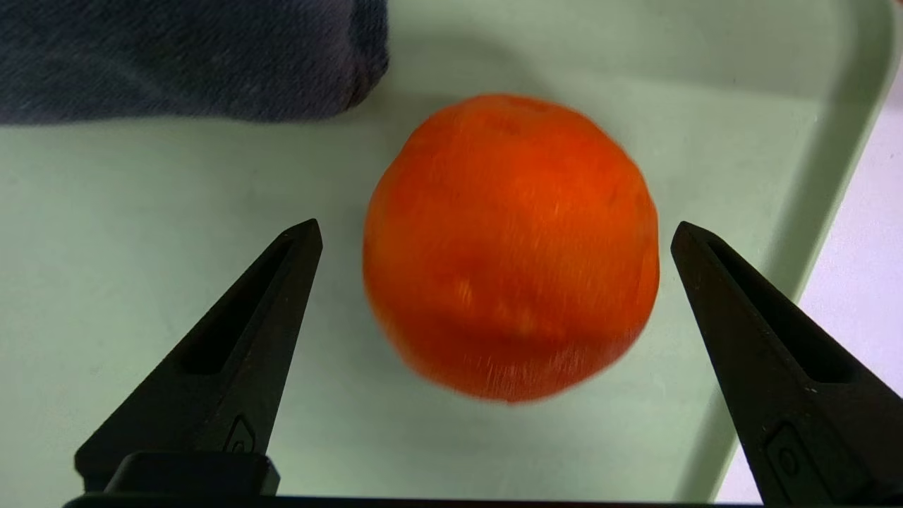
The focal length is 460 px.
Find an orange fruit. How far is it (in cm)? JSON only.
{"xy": [512, 224], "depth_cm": 8.2}
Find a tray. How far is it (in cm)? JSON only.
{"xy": [731, 87], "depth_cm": 14.3}
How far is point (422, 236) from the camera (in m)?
0.085
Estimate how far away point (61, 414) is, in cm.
17.9
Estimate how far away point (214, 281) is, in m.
0.161
